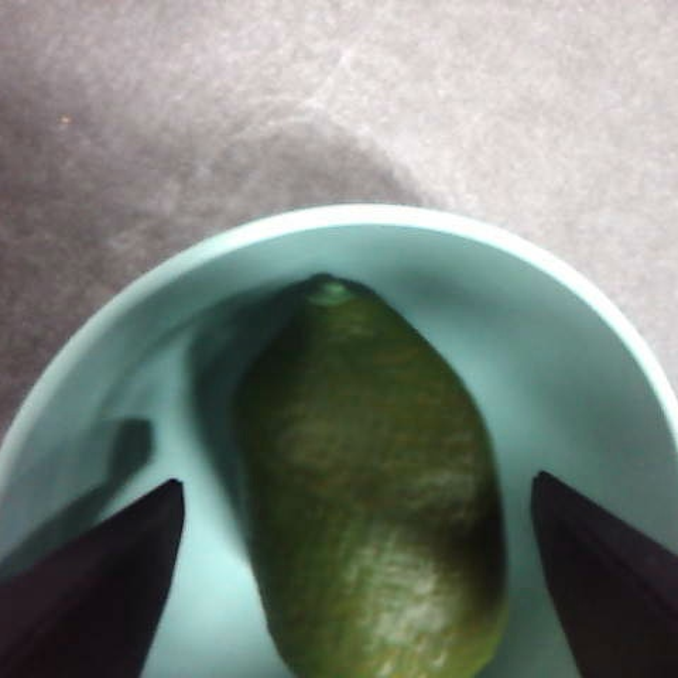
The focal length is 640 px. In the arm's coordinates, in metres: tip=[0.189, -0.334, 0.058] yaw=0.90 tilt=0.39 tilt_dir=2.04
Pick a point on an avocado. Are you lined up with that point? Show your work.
Avocado: at (372, 482)
Spot straight below the gripper: (366, 494)
Offset right in the image ≈ -0.002 m
Offset up in the image ≈ 0.006 m
Image right, in the arm's axes = (cos(yaw), sin(yaw)) = (cos(0.90), sin(0.90)) = (0.622, 0.783)
Image up, in the arm's axes = (-sin(yaw), cos(yaw)) = (-0.783, 0.622)
Move = offset right × image right + offset up × image up = -0.002 × (0.622, 0.783) + 0.006 × (-0.783, 0.622) = (-0.006, 0.002) m
New position = tip + move = (0.189, -0.334) + (-0.006, 0.002) = (0.183, -0.332) m
Distance to move = √((-0.006)² + 0.002²) = 0.006 m
Lined up (within 0.02 m)? 0.006 < 0.02, so yes
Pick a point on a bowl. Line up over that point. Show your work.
Bowl: at (562, 383)
Spot straight below the gripper: (366, 494)
Offset right in the image ≈ 0.041 m
Offset up in the image ≈ 0.020 m
Image right, in the arm's axes = (cos(yaw), sin(yaw)) = (cos(0.90), sin(0.90)) = (0.622, 0.783)
Image up, in the arm's axes = (-sin(yaw), cos(yaw)) = (-0.783, 0.622)
Move = offset right × image right + offset up × image up = 0.041 × (0.622, 0.783) + 0.020 × (-0.783, 0.622) = (0.010, 0.045) m
New position = tip + move = (0.189, -0.334) + (0.010, 0.045) = (0.199, -0.289) m
Distance to move = √(0.010² + 0.045²) = 0.046 m
Lined up before moving (within 0.02 m)? 0.046 ≥ 0.02, so no
